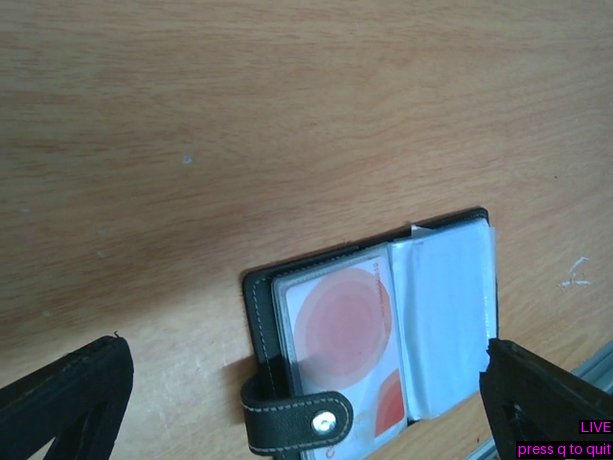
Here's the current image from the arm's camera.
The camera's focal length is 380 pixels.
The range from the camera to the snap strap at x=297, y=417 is 13.8 cm.
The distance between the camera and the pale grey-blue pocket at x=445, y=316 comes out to 19.5 cm.
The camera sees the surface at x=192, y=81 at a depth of 13.6 cm.
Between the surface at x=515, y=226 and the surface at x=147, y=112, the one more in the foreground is the surface at x=147, y=112.
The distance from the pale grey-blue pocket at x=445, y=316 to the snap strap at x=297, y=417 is 9.8 cm.
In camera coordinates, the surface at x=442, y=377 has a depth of 19.5 cm.
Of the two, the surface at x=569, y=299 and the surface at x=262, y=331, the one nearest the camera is the surface at x=262, y=331.
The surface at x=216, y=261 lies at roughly 14.5 cm from the camera.
